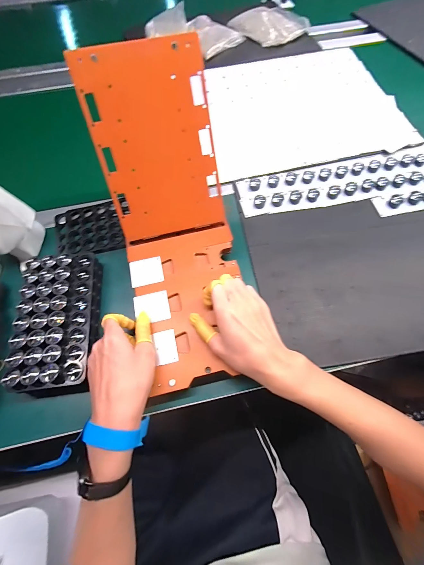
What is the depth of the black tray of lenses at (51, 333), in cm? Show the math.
Endpoints: (67, 254), (39, 396)
Actual size ≈ 20.5 cm
Size in pixels = √((67 - 39)² + (396 - 254)²) = 145 px
Focal length ≈ 260 px
Distance = focal length × actual size / size in pixels = 260 × 20.5 / 145 = 36.8 cm
